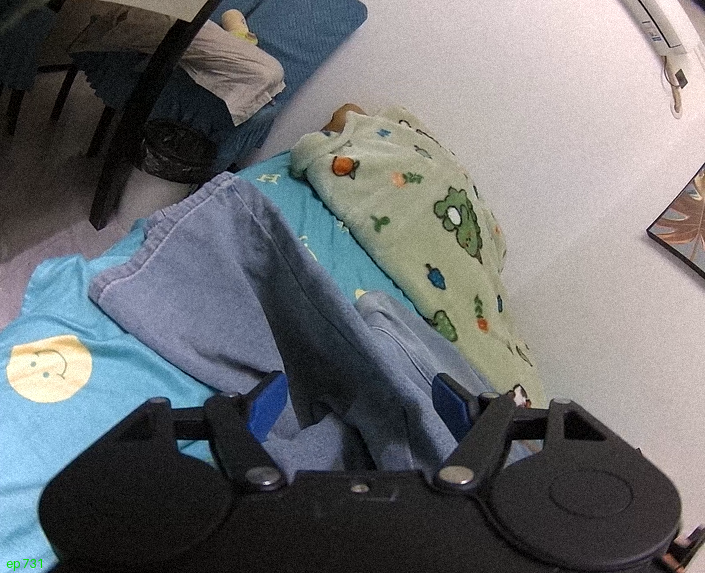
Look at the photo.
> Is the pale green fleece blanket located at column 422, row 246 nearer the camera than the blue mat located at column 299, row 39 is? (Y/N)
Y.
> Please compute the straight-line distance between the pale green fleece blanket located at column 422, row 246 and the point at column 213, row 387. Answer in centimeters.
51.1 cm.
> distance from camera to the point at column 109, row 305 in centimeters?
19.4 cm.
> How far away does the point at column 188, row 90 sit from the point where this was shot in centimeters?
61.4 cm.
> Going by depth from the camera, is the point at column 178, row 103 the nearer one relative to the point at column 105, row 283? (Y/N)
N.
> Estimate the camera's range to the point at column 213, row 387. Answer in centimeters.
22.7 cm.
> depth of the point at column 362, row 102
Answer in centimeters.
100.4 cm.
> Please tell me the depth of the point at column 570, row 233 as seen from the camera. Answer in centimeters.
119.4 cm.
